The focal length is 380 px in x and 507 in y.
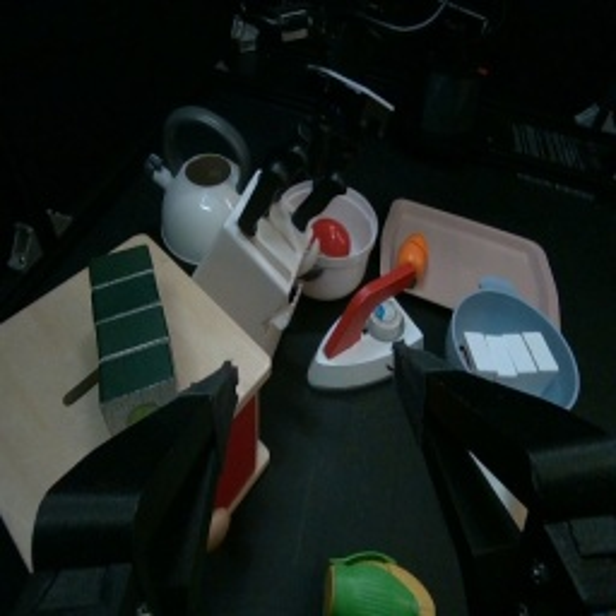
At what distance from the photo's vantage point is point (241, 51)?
0.864 m

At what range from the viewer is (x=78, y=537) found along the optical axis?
5.9cm

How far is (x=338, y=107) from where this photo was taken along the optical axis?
34.4 centimetres

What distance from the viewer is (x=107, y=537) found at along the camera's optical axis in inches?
2.32

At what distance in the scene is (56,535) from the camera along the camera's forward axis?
59 mm

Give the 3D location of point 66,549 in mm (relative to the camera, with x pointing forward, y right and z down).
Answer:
(59, -39, 28)

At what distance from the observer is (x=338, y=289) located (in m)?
0.486

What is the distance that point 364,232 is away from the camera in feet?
1.699

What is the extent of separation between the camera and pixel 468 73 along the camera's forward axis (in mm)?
649

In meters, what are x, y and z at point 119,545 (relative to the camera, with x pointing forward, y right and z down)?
(0.059, -0.030, 0.028)

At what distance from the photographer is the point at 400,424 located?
419 millimetres
